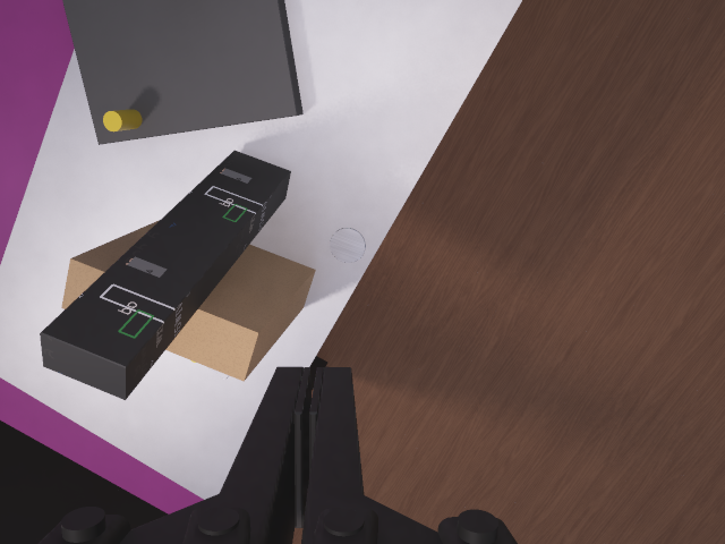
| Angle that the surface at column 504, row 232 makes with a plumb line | 90 deg |
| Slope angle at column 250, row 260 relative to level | 90 deg |
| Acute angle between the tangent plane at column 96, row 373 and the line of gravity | 71 deg |
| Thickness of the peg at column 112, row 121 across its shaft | 1.3cm |
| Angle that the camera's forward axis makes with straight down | 20 deg |
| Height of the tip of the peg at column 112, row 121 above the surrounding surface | 2.6cm |
